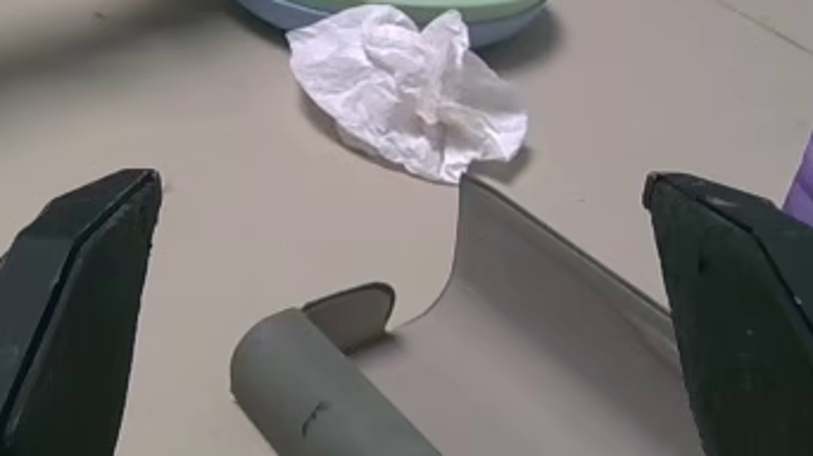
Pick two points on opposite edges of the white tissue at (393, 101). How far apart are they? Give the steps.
True span ≈ 6.2 cm
Edge pixels: (343, 137), (467, 49)
Apparent span = sqrt((467 - 343)^2 + (137 - 49)^2) = 152 px
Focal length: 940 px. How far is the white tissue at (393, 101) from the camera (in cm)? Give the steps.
Distance = focal length * true span / apparent span = 940 * 6.2 / 152 = 38.3 cm
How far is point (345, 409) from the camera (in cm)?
23.5
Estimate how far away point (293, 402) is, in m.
0.236
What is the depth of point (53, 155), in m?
0.369
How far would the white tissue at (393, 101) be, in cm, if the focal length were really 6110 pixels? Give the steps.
Distance = focal length * true span / apparent span = 6110 * 6.2 / 152 = 249.2 cm
